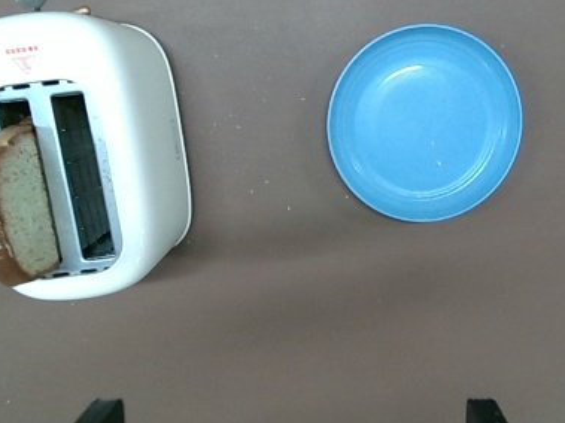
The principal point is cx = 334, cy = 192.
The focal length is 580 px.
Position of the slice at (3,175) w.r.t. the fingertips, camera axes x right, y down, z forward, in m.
(-0.210, -0.074, 0.218)

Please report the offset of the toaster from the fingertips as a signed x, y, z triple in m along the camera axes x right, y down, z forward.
(-0.169, -0.145, 0.264)

